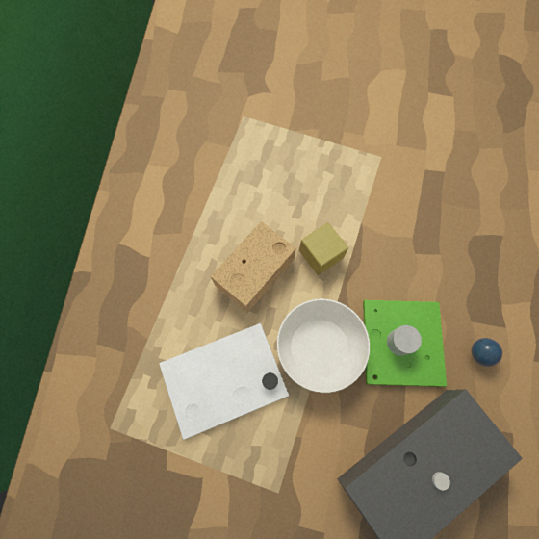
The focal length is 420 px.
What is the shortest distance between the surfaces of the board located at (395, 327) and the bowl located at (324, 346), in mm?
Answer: 17
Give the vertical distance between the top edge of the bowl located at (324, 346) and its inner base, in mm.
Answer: 46
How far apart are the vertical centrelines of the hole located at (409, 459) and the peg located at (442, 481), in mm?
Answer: 44
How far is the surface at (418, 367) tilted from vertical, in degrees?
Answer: 90
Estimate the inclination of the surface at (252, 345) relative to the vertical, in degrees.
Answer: 90
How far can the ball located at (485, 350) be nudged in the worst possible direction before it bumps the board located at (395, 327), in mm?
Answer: 40
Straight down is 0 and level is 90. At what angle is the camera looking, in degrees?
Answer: 17
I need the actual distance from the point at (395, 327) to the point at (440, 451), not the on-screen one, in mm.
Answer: 184
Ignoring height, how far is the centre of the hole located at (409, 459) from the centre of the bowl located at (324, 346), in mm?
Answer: 184
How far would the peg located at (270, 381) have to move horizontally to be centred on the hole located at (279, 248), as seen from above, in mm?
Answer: 198
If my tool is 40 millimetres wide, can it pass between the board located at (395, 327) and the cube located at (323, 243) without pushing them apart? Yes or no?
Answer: yes
